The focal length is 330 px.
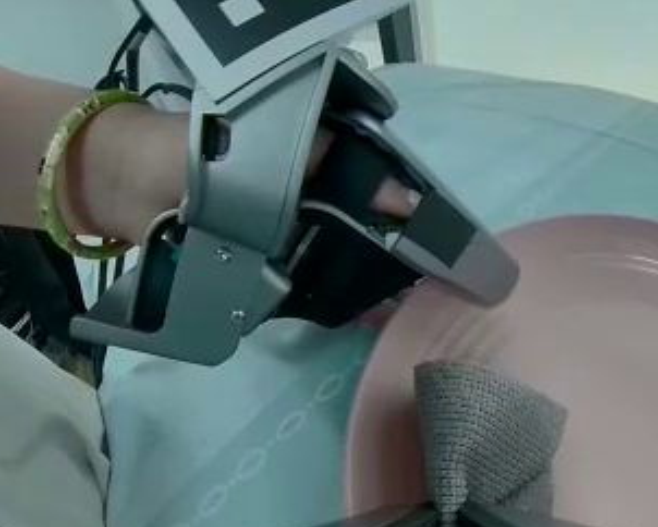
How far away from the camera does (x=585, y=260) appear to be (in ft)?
0.493

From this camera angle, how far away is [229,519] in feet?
0.455

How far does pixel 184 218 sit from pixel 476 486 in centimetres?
12.1

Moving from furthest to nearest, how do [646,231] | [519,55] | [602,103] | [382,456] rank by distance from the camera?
[519,55]
[602,103]
[646,231]
[382,456]

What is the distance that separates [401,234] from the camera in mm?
117

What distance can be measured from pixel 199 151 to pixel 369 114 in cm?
5.0

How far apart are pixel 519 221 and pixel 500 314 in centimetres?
10.1

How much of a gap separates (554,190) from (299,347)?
23.3 centimetres

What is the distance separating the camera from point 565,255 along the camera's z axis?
155 millimetres

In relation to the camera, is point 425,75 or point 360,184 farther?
point 425,75

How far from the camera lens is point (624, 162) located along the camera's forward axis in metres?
0.242

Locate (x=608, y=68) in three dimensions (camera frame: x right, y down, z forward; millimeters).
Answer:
(629, -545, 604)

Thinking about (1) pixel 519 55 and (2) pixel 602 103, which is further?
(1) pixel 519 55

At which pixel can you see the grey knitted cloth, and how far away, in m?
(486, 425), 0.093 m

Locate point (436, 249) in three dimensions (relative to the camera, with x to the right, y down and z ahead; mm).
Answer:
(40, -6, 122)

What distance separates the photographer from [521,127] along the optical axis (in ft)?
1.120

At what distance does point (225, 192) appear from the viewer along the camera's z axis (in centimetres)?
9.0

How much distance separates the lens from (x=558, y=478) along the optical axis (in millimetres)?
89
